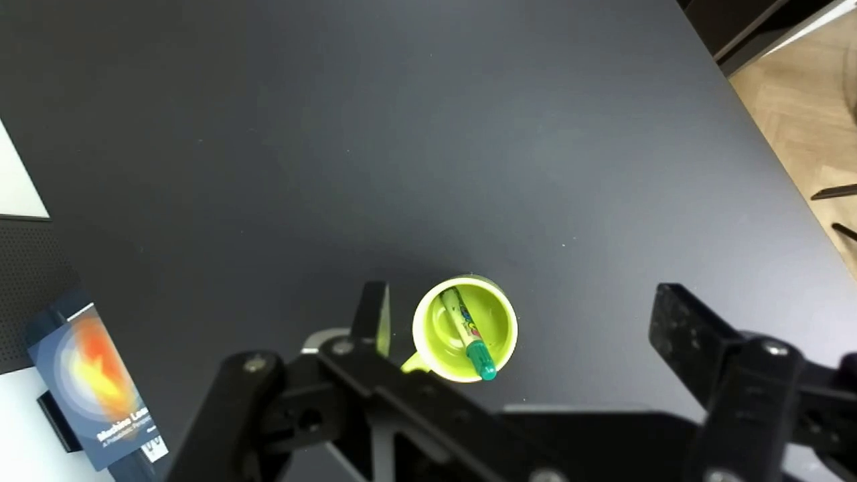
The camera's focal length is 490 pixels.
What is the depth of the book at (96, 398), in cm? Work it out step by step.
Physical size ≈ 24.0 cm
Edges: (59, 326), (126, 455)
Apparent size = √((126 − 59)² + (455 − 326)²) = 145 px
Depth = focal length × physical size / apparent size = 490 × 24.0 / 145 = 81.1 cm
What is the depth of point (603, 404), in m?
0.48
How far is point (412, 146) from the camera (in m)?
0.51
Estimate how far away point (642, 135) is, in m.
0.48
